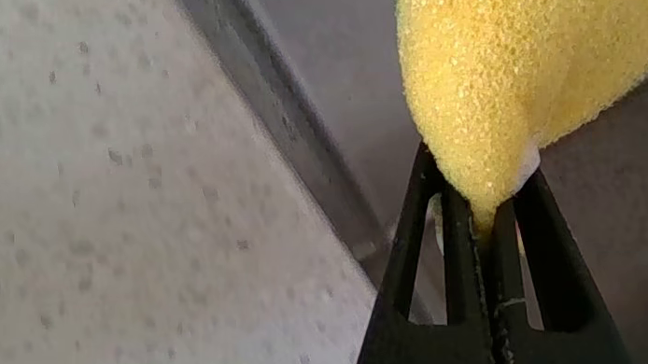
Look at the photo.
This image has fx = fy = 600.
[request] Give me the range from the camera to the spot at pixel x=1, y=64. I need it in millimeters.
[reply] ~154mm.
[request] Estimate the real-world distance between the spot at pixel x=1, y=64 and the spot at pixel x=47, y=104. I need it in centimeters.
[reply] ~1.3cm.
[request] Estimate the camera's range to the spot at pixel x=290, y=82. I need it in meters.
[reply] ~0.380m.
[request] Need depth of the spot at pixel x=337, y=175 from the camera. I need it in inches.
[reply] ~15.5in.
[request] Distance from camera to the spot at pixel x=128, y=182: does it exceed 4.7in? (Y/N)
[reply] Y.
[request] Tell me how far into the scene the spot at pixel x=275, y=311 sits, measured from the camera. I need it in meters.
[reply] ~0.190m.
